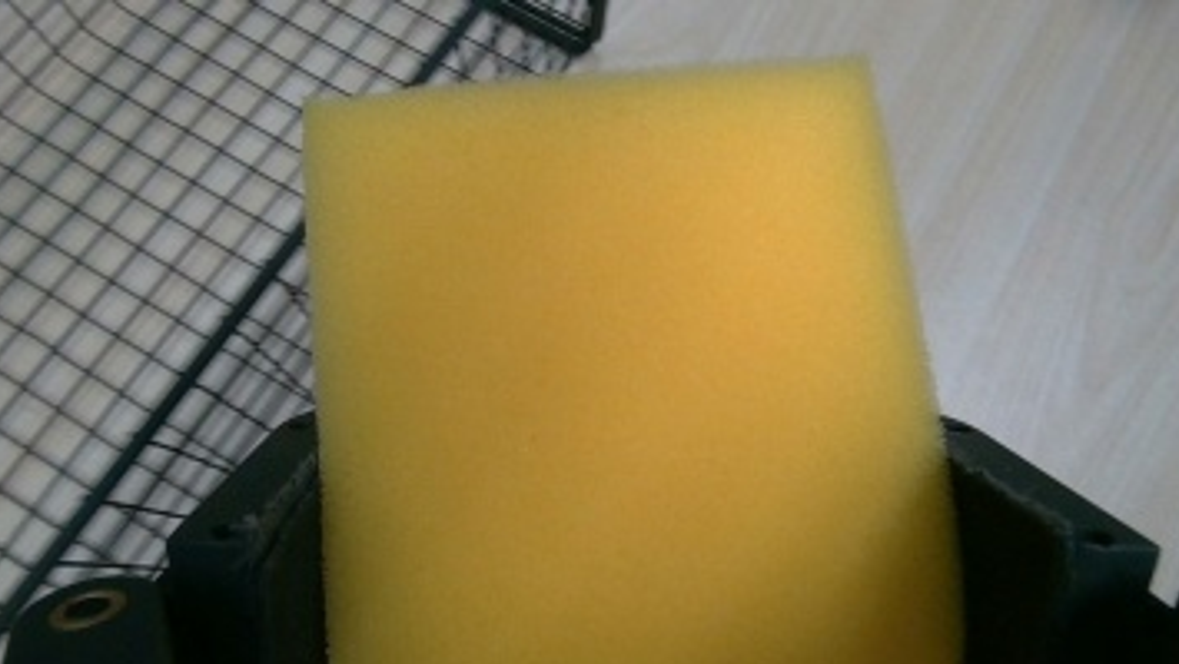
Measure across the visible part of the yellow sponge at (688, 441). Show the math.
Real size ≈ 6.9 cm
Edges: (322, 463), (939, 426)
Size in the image = √((939 - 322)² + (463 - 426)²) = 618 px
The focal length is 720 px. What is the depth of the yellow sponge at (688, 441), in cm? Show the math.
Distance from the camera = focal length × real size / size in the image = 720 × 6.9 / 618 = 8.0 cm
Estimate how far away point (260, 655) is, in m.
0.066
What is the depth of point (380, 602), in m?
0.075
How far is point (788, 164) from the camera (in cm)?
8.2
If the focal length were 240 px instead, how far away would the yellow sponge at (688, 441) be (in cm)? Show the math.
Distance from the camera = focal length × real size / size in the image = 240 × 6.9 / 618 = 2.7 cm
